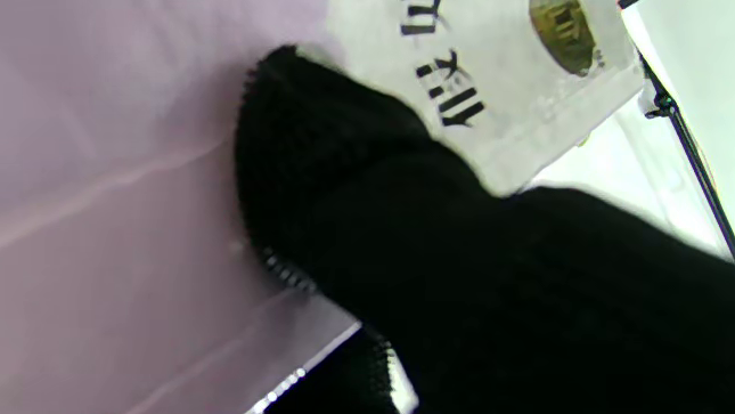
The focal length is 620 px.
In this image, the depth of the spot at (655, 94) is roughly 110 cm.
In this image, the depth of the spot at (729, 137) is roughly 122 cm.
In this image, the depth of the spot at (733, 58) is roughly 117 cm.
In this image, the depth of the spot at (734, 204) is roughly 126 cm.
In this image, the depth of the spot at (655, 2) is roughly 114 cm.
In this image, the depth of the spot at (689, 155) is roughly 113 cm.
